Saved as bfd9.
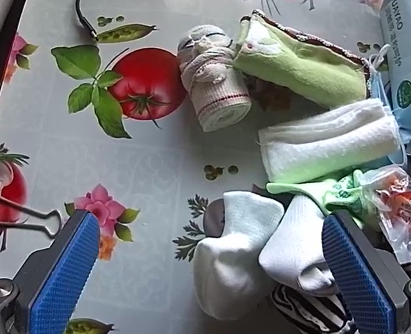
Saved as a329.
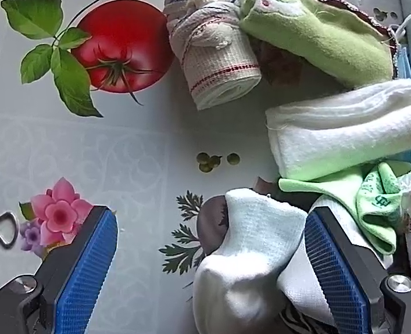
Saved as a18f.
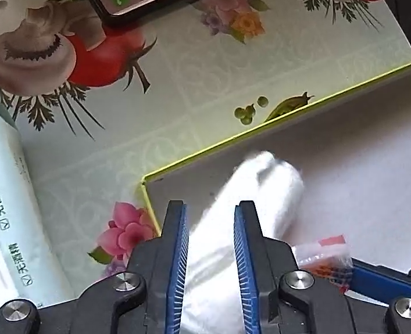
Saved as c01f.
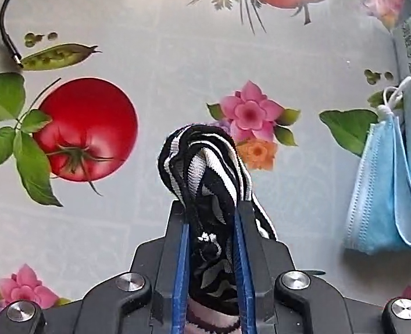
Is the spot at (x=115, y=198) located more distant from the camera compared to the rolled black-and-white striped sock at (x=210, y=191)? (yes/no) yes
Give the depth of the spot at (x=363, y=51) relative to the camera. 24.1 centimetres
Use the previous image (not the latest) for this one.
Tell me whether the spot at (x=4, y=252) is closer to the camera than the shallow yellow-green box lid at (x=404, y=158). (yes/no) yes
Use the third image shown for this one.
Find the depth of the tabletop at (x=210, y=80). 21.8 centimetres
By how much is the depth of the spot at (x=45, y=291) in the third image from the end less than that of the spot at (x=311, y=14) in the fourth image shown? 16.4 centimetres
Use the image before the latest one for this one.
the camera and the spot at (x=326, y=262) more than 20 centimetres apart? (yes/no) no
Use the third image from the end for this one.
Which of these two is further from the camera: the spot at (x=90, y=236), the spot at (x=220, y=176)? the spot at (x=220, y=176)
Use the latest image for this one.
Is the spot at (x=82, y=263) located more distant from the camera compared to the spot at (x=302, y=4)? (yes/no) no
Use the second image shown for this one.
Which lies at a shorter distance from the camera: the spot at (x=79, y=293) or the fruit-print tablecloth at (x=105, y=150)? the spot at (x=79, y=293)
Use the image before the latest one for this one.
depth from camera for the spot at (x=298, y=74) 23.7 centimetres
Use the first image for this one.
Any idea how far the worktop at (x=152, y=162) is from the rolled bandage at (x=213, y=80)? 7.9 centimetres
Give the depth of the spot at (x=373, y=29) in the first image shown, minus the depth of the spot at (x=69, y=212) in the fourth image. 10.7 centimetres
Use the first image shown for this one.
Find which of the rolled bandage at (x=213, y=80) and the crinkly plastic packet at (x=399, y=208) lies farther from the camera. the rolled bandage
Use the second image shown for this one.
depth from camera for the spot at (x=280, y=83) 23.0 centimetres
